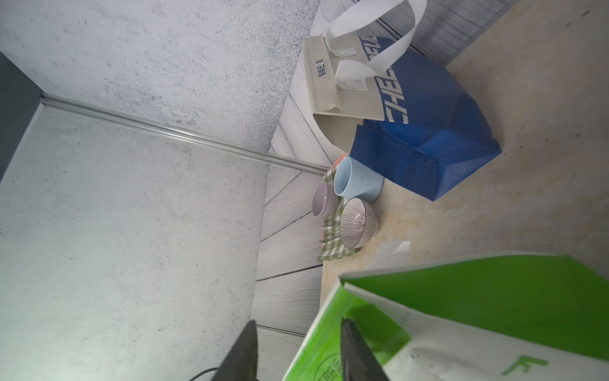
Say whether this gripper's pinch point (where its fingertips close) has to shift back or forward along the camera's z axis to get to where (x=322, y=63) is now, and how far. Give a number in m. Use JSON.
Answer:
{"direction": "forward", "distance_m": 0.188}

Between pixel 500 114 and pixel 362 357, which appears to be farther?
pixel 500 114

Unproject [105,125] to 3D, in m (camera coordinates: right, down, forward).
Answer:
(-0.614, -0.224, 0.668)

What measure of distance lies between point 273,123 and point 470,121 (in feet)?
1.621

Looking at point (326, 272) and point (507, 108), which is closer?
point (507, 108)

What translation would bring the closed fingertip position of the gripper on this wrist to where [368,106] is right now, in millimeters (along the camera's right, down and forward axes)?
(77, -152, 147)

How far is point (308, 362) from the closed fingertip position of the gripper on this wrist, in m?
0.024

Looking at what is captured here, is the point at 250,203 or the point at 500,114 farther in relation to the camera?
the point at 250,203

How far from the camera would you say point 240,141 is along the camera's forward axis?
2.459ft

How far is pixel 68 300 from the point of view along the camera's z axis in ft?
1.838

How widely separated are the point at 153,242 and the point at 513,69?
0.863m

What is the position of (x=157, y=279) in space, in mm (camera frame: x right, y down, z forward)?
(-424, 212, 632)

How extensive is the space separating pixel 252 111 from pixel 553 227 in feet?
2.031

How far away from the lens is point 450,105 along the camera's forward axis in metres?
0.271

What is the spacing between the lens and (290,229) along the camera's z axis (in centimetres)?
77.9

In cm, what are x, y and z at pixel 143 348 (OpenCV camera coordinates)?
(-43.6, 37.5, 58.9)

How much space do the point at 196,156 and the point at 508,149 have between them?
783 mm

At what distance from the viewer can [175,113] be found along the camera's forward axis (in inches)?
25.56

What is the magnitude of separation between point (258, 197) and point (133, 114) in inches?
18.04

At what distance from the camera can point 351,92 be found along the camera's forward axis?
24.7cm

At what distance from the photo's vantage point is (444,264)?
0.097 m

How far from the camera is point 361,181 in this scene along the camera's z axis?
470 millimetres

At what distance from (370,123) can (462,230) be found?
195mm

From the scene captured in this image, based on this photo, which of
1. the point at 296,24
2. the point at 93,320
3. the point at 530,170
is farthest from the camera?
the point at 93,320

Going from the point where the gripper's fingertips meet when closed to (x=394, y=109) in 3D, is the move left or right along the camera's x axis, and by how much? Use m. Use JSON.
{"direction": "right", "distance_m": 0.108}

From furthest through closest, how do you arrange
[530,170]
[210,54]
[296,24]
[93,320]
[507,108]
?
[93,320] → [210,54] → [296,24] → [507,108] → [530,170]

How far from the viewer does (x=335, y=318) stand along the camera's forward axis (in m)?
0.090
